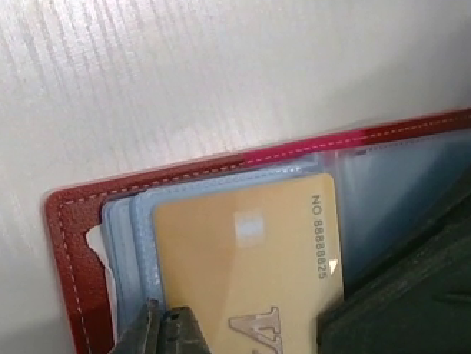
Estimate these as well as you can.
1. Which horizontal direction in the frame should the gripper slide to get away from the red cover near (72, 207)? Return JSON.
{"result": "right"}
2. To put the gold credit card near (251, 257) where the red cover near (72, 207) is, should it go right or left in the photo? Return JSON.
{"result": "left"}
